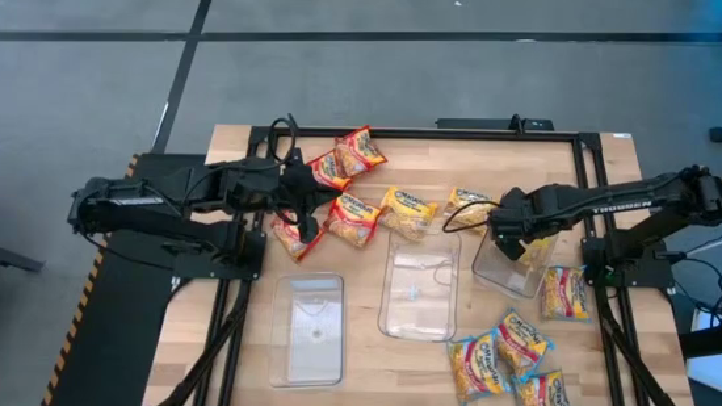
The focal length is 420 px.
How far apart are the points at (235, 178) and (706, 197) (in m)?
0.755
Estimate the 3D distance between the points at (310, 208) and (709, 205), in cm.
67.5
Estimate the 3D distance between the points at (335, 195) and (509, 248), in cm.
38.1
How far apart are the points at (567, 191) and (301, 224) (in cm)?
47.1
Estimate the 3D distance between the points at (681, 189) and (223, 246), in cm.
87.1
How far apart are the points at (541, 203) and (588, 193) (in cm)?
7.8
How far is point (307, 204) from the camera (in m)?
0.761
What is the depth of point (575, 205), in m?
0.702
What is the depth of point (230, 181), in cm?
66.5
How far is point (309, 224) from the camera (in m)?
0.740
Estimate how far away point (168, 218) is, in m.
0.845
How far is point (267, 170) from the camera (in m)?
0.664
